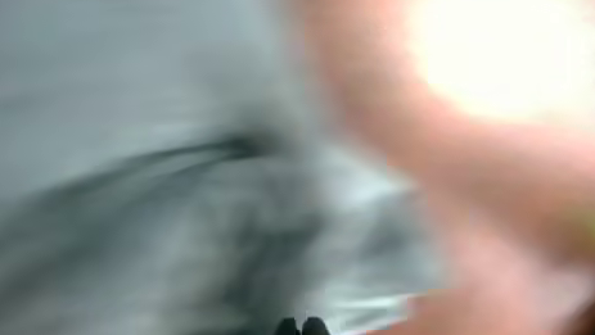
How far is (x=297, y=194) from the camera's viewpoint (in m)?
0.161

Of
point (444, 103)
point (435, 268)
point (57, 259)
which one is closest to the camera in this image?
point (57, 259)

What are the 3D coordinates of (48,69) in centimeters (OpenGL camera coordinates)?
(-7.1, 2.8, -12.1)

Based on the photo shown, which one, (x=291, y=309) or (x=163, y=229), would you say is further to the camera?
(x=291, y=309)

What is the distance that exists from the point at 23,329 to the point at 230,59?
0.117 m

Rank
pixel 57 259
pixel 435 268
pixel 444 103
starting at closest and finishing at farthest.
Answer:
pixel 57 259, pixel 444 103, pixel 435 268

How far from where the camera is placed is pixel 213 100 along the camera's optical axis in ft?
0.457

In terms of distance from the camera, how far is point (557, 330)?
263 mm

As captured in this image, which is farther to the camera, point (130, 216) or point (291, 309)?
point (291, 309)

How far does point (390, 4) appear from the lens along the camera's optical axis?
14.8 cm

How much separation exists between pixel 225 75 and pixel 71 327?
106 millimetres

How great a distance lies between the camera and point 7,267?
0.135 m

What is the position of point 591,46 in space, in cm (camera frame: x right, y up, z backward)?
(13.2, 5.4, -18.5)

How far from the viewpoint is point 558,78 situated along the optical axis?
186mm

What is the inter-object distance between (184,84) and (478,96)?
118mm

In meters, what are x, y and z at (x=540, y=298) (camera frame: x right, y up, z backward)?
(0.147, -0.079, -0.243)

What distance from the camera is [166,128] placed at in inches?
5.41

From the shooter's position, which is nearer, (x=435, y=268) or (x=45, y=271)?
(x=45, y=271)

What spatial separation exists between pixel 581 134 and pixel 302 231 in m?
0.149

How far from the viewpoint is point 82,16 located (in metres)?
0.120

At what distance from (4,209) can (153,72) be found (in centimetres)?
6.3

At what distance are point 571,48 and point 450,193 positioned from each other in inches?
3.21

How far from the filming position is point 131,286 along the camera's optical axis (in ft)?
0.493
